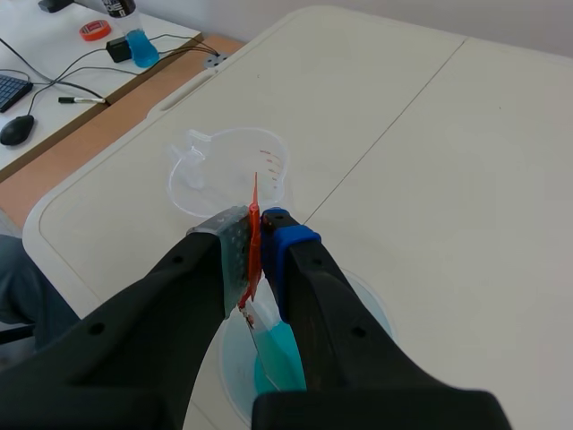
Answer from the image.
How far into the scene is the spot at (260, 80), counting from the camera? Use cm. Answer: About 47.3 centimetres from the camera.
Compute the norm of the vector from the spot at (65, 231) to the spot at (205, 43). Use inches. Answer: Around 32.2 inches.
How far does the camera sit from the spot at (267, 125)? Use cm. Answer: About 41.8 centimetres.
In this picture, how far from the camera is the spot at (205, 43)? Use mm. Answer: It's 1001 millimetres away.
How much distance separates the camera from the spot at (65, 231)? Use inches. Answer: Roughly 14.2 inches from the viewpoint.
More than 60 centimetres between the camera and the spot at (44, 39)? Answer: yes
